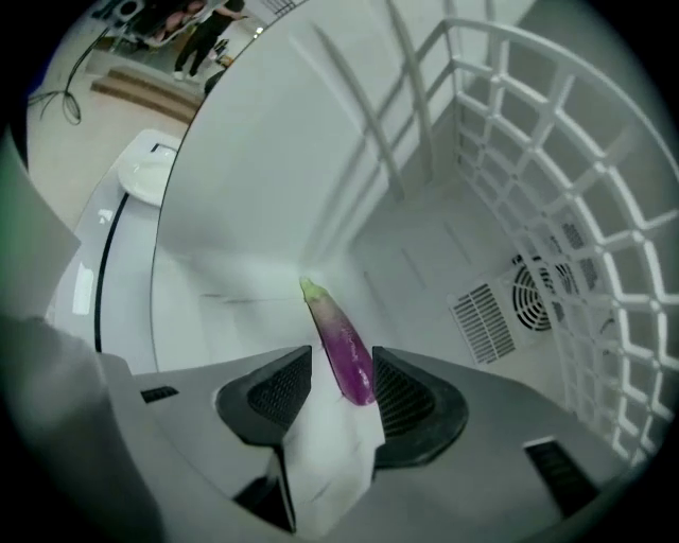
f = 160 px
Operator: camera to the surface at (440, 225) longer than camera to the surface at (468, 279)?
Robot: yes
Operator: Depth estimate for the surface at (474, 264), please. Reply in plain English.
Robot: From the look of it, the surface at (474, 264) is 15.1 cm from the camera.
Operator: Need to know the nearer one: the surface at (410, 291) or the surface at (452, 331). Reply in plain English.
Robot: Checking the surface at (410, 291) against the surface at (452, 331), the one with less depth is the surface at (452, 331).
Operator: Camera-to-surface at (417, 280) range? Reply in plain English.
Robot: From the viewpoint of this photo, the surface at (417, 280) is 18.9 cm away.
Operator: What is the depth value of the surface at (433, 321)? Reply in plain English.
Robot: The z-distance from the camera to the surface at (433, 321) is 17.1 cm.
